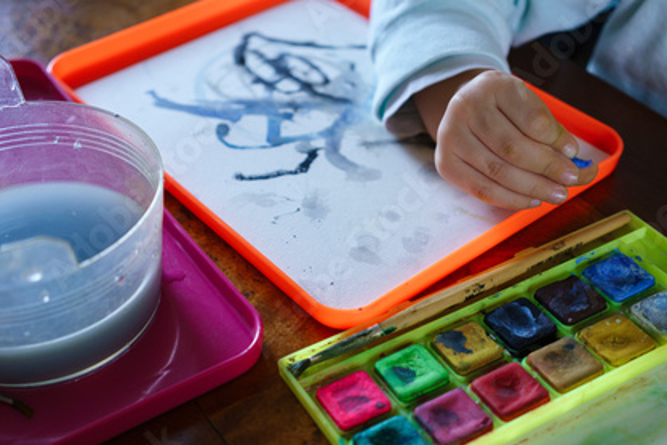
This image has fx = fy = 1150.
(1) What is the real-world size of the paintbrush near x=464, y=292 at its longest?
Solution: around 165mm
(2) The paintbrush near x=464, y=292 — depth?
Solution: around 507mm
(3) How wide is the paintbrush near x=464, y=292 from the gripper's point of view?
Solution: around 8mm
